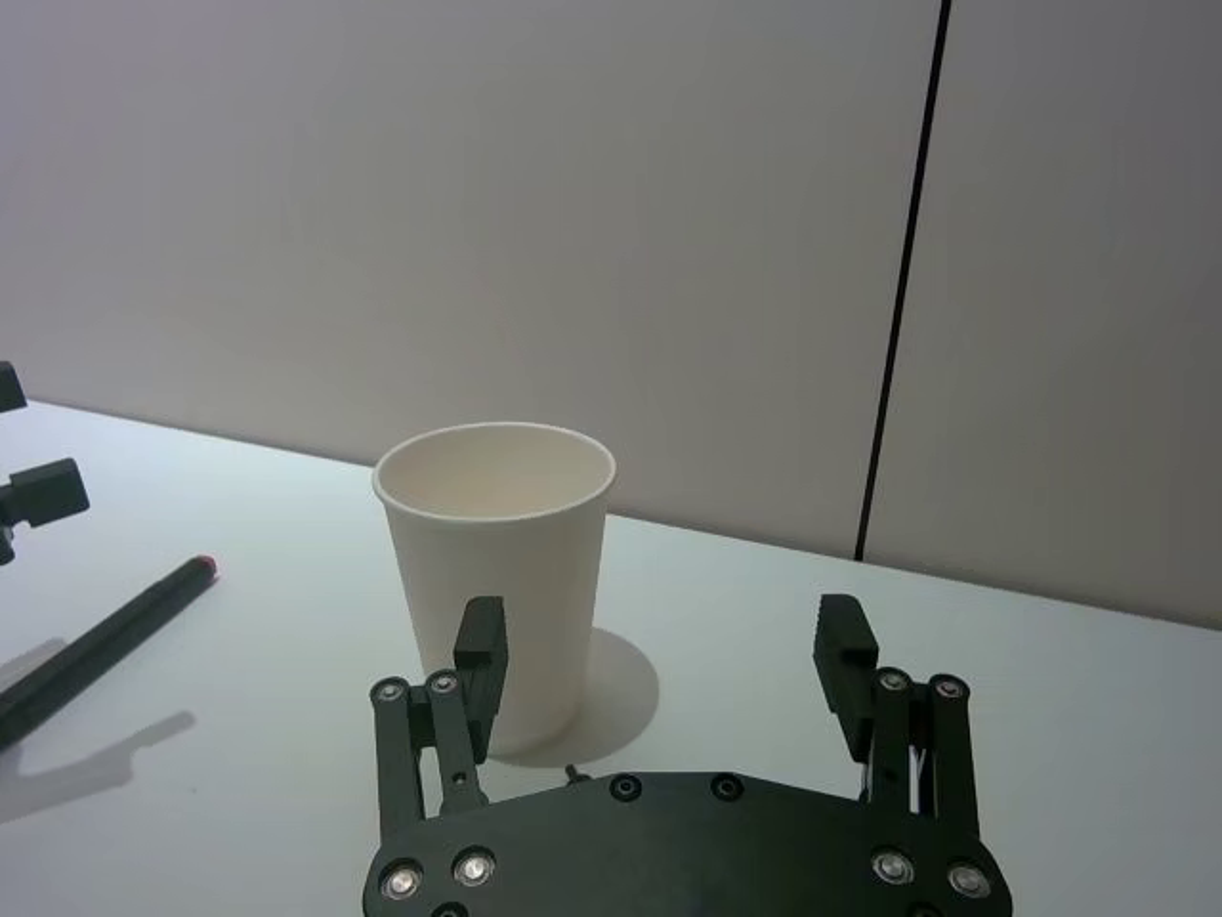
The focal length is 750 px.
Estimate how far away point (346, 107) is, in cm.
44.6
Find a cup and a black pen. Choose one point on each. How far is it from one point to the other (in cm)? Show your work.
Cup: pixel (503, 539), depth ≈ 24.3 cm
Black pen: pixel (35, 698), depth ≈ 30.5 cm
Offset across the image ≈ 21.4 cm
Depth offset = 30.5 - 24.3 = 6.2 cm
Straight-line distance = sqrt(offset across the image^2 + depth offset^2) = sqrt(21.4^2 + 6.2^2) = 22.3 cm
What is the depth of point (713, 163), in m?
0.386
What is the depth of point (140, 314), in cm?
57.2
